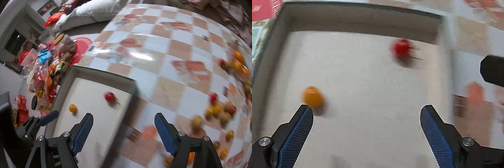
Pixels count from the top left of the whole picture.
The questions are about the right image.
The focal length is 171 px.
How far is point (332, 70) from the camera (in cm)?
19.4
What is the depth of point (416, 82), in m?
0.19
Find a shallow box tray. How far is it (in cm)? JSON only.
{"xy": [354, 9], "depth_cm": 20.2}
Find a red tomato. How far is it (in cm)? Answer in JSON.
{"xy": [401, 47], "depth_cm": 19.0}
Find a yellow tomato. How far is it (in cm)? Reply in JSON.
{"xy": [313, 96], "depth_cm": 16.3}
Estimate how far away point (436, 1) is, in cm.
24.2
